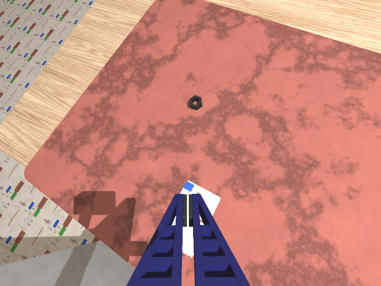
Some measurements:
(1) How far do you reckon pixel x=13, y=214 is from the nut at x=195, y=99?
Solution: 1563 mm.
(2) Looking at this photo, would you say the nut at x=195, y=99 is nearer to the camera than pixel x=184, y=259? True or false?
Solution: False.
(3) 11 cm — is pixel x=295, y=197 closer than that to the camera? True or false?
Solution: False.
